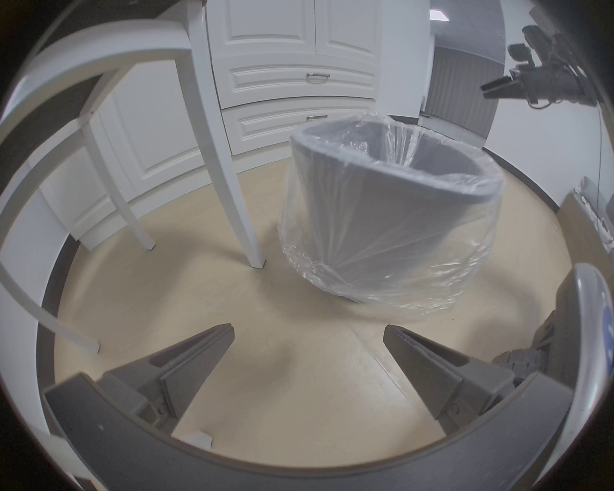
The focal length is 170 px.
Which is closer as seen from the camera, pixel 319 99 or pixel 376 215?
pixel 376 215

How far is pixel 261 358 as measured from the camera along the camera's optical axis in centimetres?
22.3

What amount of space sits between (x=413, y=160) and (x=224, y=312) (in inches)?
15.92

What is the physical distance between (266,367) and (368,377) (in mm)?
154

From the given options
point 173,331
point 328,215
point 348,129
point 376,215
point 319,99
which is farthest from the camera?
point 319,99

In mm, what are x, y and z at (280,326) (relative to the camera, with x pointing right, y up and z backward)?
(-43, -134, -256)

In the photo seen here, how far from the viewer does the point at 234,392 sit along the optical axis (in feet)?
0.609

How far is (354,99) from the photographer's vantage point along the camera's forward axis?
24.82 inches

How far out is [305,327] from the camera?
254mm

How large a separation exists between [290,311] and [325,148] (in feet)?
0.819

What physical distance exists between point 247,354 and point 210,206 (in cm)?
47.0

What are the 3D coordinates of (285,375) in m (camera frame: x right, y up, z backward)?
(-0.031, -0.191, -0.205)

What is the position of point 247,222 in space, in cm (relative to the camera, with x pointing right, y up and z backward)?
(-9.2, 3.8, -25.1)

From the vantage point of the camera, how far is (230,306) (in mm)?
280

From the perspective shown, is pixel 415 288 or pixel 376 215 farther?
pixel 415 288

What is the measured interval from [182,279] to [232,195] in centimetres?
25.9

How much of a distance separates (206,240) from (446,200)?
18.40 inches

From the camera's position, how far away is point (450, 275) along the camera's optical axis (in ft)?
0.950

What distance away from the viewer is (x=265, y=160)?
0.673 meters

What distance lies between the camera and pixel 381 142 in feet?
0.715

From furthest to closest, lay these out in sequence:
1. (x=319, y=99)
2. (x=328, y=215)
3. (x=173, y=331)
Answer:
(x=319, y=99), (x=173, y=331), (x=328, y=215)

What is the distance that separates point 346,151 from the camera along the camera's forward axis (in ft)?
0.334

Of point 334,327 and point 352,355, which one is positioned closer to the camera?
point 352,355
